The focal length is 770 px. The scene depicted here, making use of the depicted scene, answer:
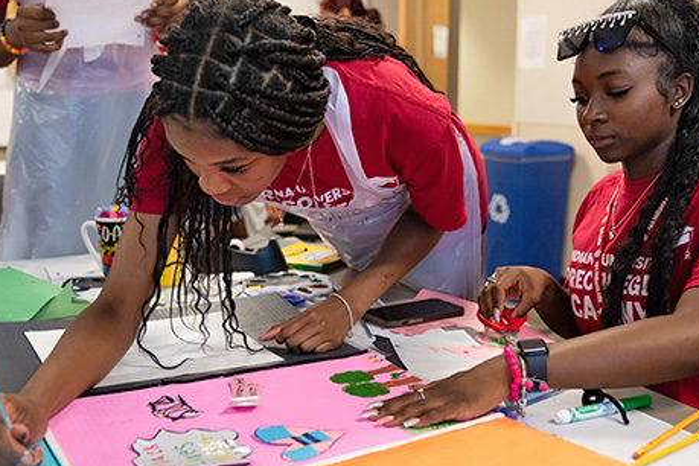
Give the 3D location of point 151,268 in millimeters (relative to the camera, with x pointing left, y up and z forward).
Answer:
(260, -47, 1007)

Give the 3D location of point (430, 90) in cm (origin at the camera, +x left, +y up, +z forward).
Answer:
(-13, 23, 122)

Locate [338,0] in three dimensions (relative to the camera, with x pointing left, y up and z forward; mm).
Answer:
(53, 1145, 3803)

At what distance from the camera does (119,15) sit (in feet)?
5.33

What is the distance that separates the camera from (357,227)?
53.9 inches

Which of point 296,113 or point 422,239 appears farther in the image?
point 422,239

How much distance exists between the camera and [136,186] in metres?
1.04

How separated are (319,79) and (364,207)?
0.39m

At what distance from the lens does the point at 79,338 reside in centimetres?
88

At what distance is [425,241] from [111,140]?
844 millimetres

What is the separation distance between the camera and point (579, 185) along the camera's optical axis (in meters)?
3.66

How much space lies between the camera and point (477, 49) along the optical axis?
5.91m

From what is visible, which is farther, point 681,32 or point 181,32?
point 681,32

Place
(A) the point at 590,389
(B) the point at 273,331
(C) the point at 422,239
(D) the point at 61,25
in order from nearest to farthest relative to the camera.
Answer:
(A) the point at 590,389, (B) the point at 273,331, (C) the point at 422,239, (D) the point at 61,25

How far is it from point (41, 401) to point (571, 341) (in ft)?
1.82

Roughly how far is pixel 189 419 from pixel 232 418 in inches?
1.7

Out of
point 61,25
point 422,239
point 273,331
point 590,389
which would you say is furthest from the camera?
point 61,25

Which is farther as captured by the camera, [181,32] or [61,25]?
[61,25]

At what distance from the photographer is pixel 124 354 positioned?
3.08 ft

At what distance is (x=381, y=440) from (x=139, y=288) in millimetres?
422

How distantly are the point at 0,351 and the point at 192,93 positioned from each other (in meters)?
0.42

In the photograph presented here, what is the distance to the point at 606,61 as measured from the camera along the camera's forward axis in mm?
1031

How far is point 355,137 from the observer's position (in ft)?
3.57
